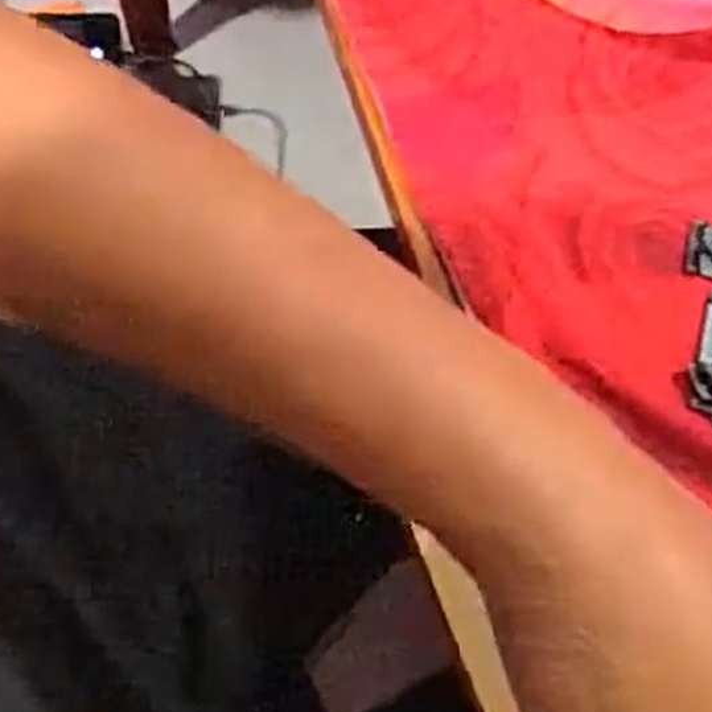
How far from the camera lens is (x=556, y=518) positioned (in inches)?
8.16

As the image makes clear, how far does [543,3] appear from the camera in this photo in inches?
16.05

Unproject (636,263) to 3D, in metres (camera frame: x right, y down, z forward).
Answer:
(0.102, -0.034, 0.395)

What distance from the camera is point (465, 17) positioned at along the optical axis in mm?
404

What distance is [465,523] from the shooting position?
209 mm

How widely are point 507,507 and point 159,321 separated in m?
0.080

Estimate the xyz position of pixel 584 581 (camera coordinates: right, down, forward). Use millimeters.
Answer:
(43, 43, 207)

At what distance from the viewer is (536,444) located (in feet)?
0.697

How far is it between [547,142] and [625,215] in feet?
0.131

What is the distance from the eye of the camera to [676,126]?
40.7cm

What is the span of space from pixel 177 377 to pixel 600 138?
0.237m

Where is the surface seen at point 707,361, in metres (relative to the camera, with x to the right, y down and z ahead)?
(0.124, 0.002, 0.385)

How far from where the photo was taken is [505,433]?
21.2 cm

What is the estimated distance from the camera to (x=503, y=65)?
1.316 ft

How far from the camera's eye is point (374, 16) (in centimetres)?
40.3
